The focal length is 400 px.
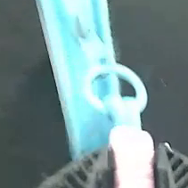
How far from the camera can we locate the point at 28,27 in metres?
0.399

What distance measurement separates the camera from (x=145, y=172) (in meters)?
0.135

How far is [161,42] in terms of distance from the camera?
0.442 meters

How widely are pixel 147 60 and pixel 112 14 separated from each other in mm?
64

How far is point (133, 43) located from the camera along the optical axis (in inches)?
16.92

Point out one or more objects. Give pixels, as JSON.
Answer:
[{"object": "blue zipper ring", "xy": [115, 88]}]

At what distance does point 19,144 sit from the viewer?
340mm

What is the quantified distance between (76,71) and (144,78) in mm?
234

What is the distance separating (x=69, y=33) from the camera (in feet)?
0.598

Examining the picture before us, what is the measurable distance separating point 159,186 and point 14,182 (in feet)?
0.716

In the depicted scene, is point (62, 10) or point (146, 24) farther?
point (146, 24)

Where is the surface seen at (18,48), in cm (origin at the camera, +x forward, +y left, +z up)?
(38.4, 6.8, 4.2)

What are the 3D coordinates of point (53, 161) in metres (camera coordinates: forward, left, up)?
(0.340, 0.032, -0.055)

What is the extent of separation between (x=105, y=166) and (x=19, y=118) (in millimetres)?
235

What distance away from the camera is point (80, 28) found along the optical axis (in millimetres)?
182

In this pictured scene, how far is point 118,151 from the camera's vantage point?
136 mm

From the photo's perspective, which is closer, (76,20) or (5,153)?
(76,20)
